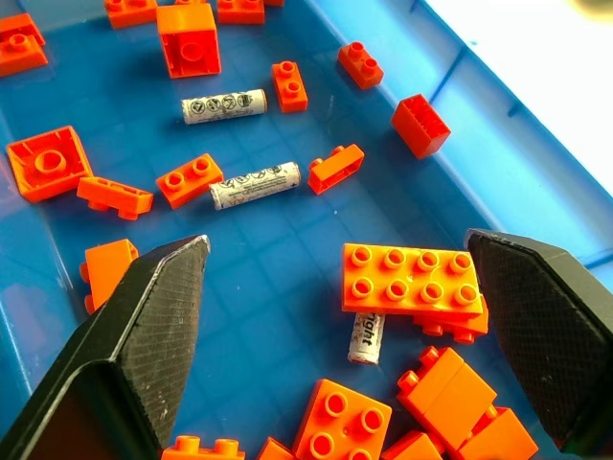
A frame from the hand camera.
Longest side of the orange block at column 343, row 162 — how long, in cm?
3 cm

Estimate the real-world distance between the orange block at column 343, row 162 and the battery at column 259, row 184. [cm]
5 cm

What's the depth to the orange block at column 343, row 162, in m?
0.20 m

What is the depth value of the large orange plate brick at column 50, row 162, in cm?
19 cm

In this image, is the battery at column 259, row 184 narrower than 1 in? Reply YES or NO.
YES

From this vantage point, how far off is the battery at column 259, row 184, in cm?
19 cm

